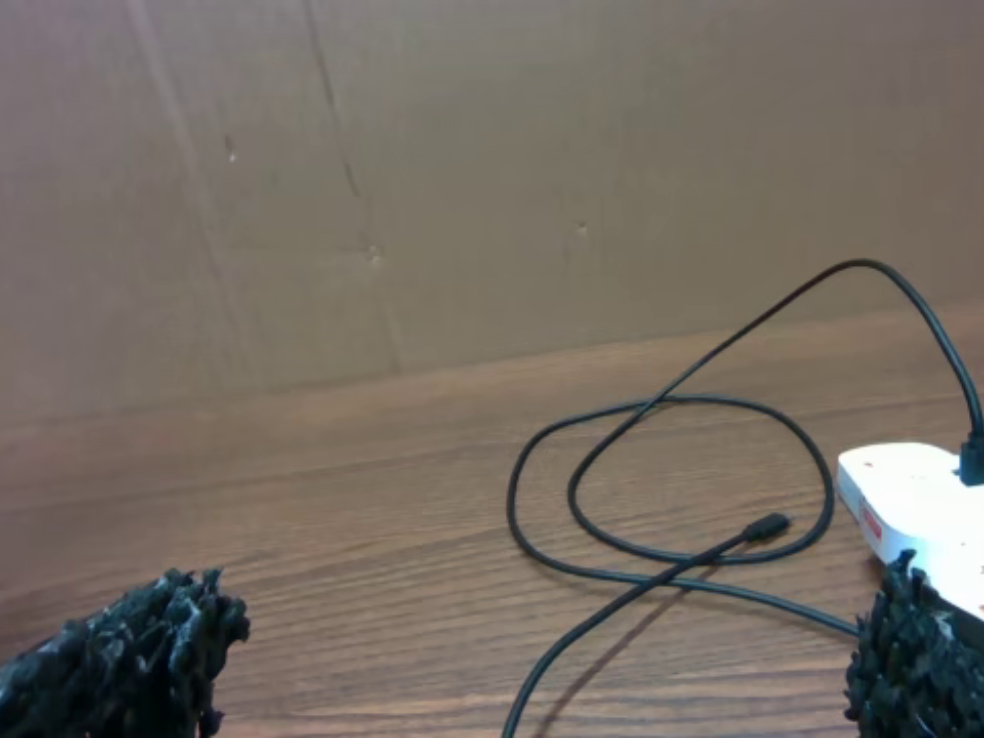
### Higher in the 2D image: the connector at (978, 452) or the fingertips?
The connector at (978, 452).

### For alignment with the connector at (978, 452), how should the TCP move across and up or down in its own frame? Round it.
7 inches to the right; 3 inches down.

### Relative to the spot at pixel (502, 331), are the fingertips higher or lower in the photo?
Lower.

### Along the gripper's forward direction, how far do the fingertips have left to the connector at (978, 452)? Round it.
Approx. 7 inches.

